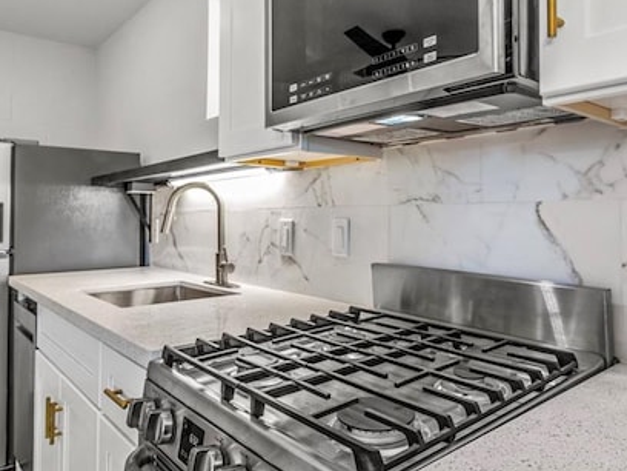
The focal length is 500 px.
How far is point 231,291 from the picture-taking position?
194 cm

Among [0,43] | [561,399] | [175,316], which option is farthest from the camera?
[0,43]

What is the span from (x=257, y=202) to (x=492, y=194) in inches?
41.1

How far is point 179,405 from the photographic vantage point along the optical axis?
0.93 metres

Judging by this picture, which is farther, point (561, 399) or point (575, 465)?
point (561, 399)

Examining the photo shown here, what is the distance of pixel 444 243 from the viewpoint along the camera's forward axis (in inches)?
50.4

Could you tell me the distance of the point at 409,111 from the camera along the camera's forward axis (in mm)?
962

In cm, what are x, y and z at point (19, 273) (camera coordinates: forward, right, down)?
(252, -141, 18)

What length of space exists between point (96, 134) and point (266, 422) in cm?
354

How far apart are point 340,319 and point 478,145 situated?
1.84ft

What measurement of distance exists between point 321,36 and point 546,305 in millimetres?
748

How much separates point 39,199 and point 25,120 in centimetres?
131

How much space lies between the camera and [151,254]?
2951 millimetres

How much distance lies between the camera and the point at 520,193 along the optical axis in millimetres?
1112

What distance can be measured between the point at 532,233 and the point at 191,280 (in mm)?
1584

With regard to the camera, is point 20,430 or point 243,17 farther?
point 20,430

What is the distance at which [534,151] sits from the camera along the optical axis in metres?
1.08

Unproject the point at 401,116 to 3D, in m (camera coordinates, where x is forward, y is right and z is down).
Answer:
(1.01, 0.18, -0.25)

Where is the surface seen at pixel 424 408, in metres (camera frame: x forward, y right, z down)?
(0.66, 0.15, 0.23)

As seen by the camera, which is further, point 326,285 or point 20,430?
point 20,430

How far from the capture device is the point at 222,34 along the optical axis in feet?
4.98

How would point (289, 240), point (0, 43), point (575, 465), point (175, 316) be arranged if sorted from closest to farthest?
point (575, 465) < point (175, 316) < point (289, 240) < point (0, 43)

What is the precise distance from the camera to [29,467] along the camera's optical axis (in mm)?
2147
